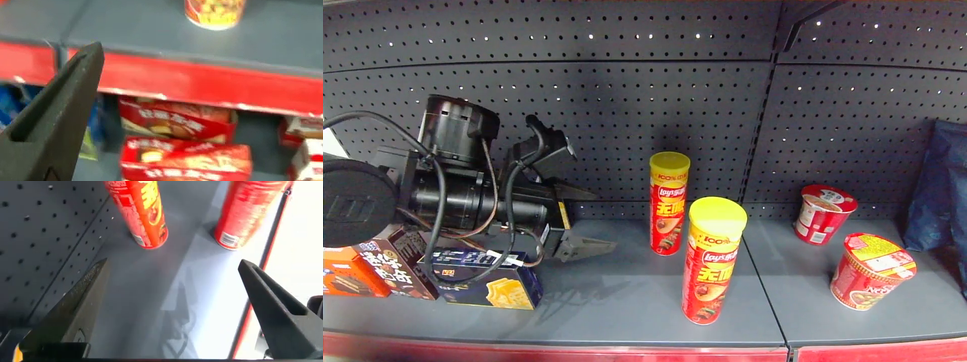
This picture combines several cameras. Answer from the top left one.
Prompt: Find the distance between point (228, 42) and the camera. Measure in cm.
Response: 30.1

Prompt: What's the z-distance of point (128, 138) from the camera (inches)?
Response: 22.4

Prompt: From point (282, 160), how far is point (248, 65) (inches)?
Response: 16.8

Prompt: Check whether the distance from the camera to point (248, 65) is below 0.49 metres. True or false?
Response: True.

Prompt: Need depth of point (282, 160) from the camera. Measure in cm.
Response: 62.8

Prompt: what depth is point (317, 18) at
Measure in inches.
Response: 13.0

